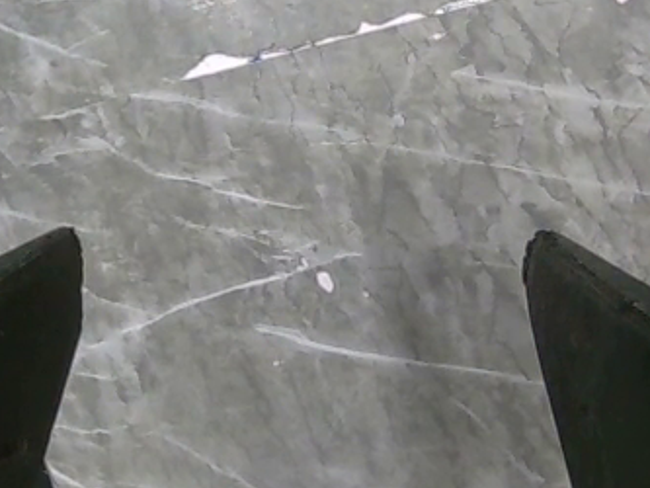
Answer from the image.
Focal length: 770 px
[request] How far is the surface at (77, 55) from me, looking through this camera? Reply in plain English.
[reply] Around 27.6 cm.
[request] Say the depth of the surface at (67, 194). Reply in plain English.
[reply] Around 29.2 cm.
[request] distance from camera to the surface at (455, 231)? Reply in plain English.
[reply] That's 27.3 cm.
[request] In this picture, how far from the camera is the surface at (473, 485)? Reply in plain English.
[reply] 30.0 cm from the camera.
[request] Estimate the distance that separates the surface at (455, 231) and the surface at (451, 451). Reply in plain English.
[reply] Straight line: 8.6 cm.
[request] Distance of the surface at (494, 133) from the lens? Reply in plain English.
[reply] Maybe 26.1 cm.
